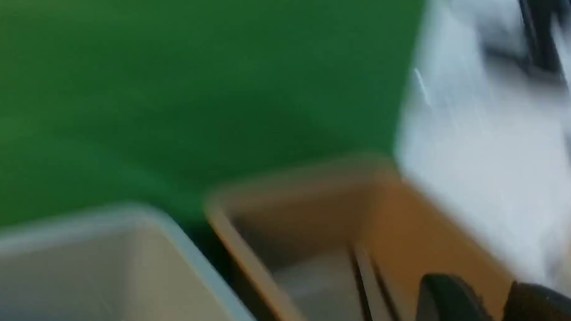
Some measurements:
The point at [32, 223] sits 379 mm from the camera.
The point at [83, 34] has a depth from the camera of 334 mm.
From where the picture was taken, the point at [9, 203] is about 364 mm away.
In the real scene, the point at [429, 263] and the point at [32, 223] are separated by 351 mm, point to point.
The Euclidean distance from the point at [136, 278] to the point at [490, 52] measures 854 mm.
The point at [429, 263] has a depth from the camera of 538 mm.
